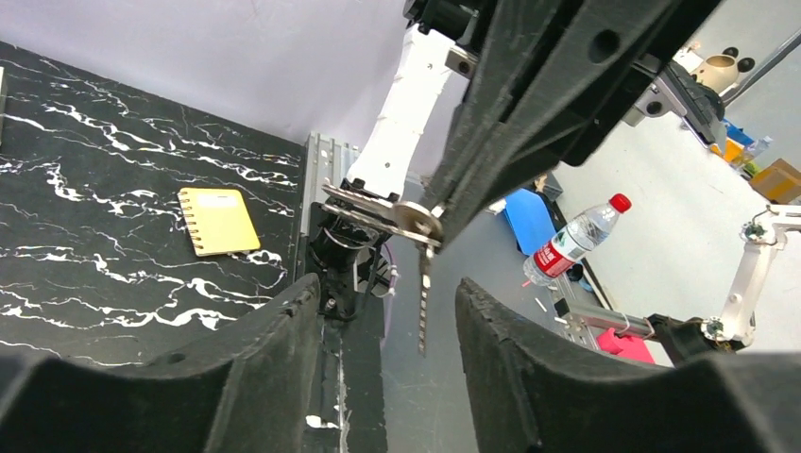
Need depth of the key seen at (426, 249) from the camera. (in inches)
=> The key seen at (426, 249) lies at roughly 5.4 inches from the camera.
